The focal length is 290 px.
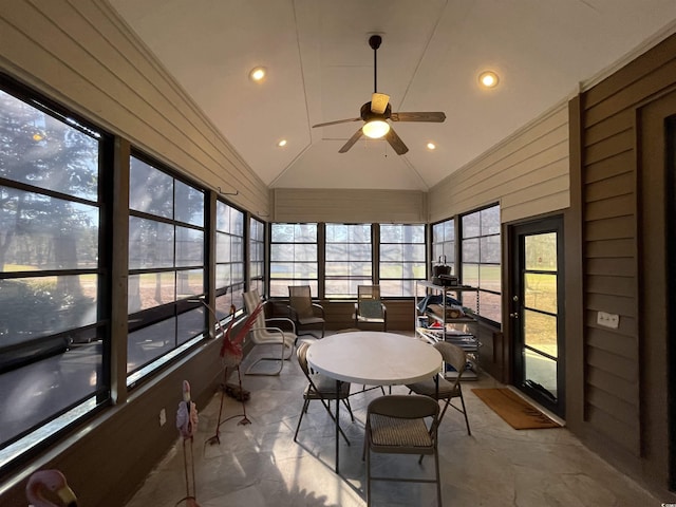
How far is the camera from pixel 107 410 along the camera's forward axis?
5.63 feet

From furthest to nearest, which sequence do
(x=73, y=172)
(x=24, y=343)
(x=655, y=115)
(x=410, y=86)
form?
(x=410, y=86) → (x=655, y=115) → (x=73, y=172) → (x=24, y=343)

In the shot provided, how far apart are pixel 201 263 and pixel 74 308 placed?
152 cm

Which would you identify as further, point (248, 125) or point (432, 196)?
point (432, 196)

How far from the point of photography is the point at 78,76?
1.49 metres

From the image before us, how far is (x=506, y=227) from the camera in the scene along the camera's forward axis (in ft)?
11.2

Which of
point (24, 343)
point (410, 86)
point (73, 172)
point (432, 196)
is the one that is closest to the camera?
point (24, 343)

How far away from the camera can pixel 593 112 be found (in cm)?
229

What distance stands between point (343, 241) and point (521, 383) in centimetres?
381

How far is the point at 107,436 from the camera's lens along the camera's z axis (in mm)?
1646

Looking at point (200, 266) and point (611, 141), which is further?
point (200, 266)

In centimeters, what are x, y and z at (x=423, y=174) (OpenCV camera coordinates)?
(157, -145, 543)

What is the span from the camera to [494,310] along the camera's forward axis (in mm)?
3668

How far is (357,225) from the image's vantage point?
6.09 meters

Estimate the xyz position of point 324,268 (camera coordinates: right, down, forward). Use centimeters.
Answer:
(-27, 31, 603)

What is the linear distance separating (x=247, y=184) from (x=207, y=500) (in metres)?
3.69

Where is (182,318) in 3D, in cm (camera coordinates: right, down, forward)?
(-142, 59, 268)

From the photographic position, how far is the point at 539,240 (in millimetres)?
3016

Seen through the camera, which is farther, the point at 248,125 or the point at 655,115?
the point at 248,125

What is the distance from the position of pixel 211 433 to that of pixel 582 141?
12.7ft

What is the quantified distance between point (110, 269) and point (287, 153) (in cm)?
343

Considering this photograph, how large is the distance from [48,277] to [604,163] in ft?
11.8

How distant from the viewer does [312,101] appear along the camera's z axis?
3457 millimetres
